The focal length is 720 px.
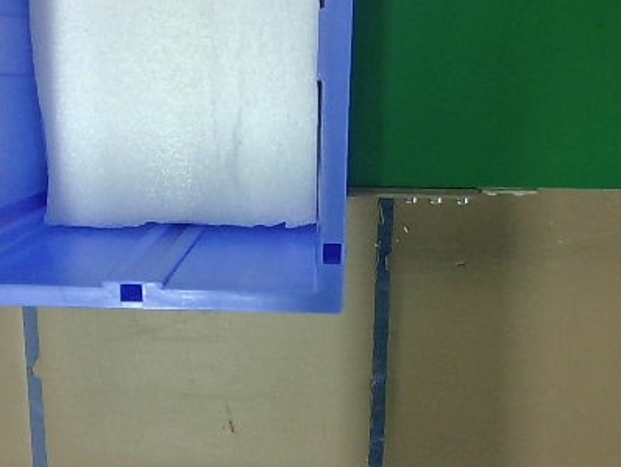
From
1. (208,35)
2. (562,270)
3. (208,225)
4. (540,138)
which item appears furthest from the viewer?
(562,270)

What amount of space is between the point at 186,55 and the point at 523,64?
0.19 m

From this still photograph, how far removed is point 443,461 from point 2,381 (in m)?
0.32

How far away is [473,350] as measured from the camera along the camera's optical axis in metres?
0.49

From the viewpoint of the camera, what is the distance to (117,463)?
51.5cm

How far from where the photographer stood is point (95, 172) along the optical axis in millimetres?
437

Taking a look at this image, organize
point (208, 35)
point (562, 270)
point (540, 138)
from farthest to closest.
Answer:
point (562, 270) → point (208, 35) → point (540, 138)

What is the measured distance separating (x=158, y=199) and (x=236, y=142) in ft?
0.20

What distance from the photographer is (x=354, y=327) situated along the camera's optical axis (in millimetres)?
491

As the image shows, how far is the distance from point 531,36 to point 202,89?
18.6cm

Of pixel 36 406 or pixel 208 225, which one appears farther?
pixel 36 406

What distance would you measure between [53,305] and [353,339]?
0.22 metres

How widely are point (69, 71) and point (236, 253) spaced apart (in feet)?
0.49

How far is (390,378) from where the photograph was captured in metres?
0.50

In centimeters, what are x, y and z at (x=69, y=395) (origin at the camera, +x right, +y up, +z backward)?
(-16.9, -11.4, -50.4)

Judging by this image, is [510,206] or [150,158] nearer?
[150,158]

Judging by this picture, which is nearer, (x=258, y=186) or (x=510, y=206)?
(x=258, y=186)

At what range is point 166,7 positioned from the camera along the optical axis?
416mm

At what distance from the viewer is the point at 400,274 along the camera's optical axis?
1.585ft

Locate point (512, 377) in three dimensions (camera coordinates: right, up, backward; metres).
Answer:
(0.138, -0.099, -0.499)

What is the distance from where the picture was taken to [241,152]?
1.423ft

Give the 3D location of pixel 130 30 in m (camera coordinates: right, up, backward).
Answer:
(-0.105, 0.118, -0.419)

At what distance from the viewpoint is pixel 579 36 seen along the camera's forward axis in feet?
1.26
